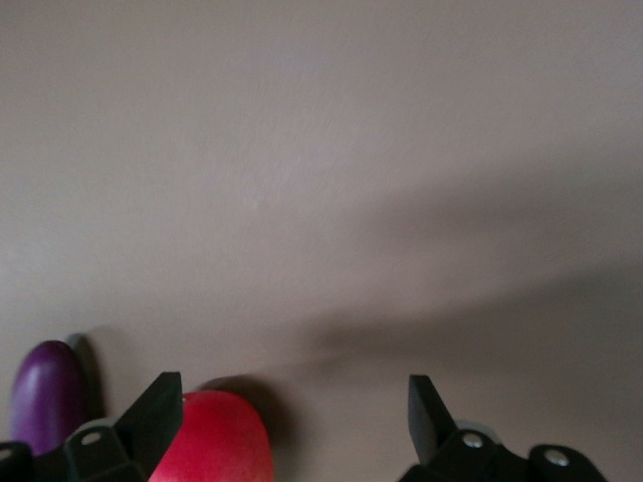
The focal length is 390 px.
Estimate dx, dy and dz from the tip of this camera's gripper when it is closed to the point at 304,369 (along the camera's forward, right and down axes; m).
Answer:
(0.060, 0.000, 0.013)

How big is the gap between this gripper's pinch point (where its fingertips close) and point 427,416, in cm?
6.2

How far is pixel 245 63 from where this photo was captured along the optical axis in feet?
0.679

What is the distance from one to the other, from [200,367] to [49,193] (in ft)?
0.480

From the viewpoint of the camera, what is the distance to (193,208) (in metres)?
0.225

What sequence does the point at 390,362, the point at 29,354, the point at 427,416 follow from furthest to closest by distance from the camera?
the point at 29,354 → the point at 390,362 → the point at 427,416

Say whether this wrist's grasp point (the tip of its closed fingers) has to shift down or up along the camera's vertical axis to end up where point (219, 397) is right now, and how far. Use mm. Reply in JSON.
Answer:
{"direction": "down", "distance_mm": 23}

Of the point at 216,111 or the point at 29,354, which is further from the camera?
the point at 29,354

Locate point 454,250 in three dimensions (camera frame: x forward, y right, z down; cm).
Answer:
(19.7, 6.6, 0.4)

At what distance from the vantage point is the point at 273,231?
0.710ft

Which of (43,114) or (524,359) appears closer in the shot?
(524,359)

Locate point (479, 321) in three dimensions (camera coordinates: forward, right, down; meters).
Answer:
(0.199, 0.080, 0.041)

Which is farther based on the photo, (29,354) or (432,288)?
(29,354)

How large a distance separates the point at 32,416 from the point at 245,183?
0.610 feet

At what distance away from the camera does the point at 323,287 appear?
0.215m

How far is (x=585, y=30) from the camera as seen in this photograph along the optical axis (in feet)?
0.564

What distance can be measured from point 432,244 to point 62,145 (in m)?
0.229

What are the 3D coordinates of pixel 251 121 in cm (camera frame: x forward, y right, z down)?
(21.1, -3.9, -6.6)

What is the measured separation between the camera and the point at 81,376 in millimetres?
246

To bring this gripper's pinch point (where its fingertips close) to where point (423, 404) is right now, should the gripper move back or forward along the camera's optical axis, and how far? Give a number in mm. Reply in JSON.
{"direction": "back", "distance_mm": 39}

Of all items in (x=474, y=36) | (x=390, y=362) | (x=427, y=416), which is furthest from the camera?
(x=390, y=362)

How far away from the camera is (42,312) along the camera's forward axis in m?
0.259

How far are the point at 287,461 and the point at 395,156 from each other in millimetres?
190

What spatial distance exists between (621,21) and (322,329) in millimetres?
202

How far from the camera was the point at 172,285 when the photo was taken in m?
0.235

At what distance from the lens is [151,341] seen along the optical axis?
0.244 metres

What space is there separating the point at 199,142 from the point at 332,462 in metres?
0.202
